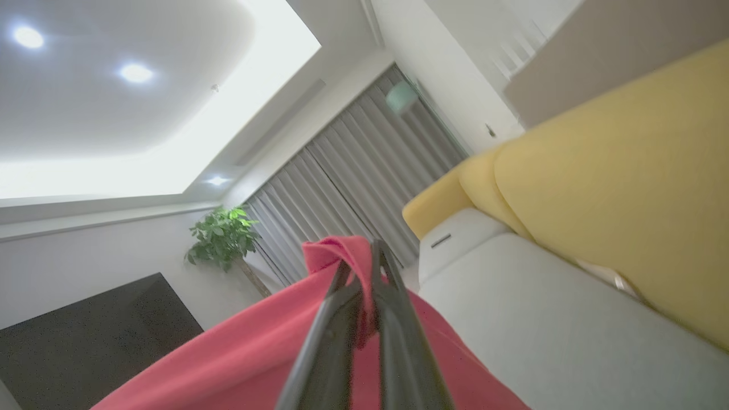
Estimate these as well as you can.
Judging by eye, the spot at pixel x=71, y=161 is 2.01 m from the camera.
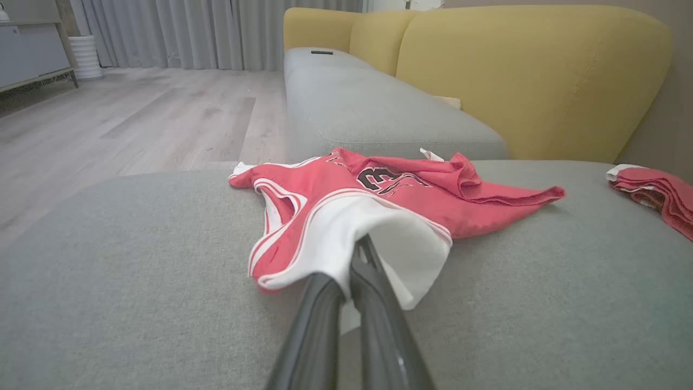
Judging by eye, the yellow backrest near x=541, y=81 is 0.67 m from the camera.
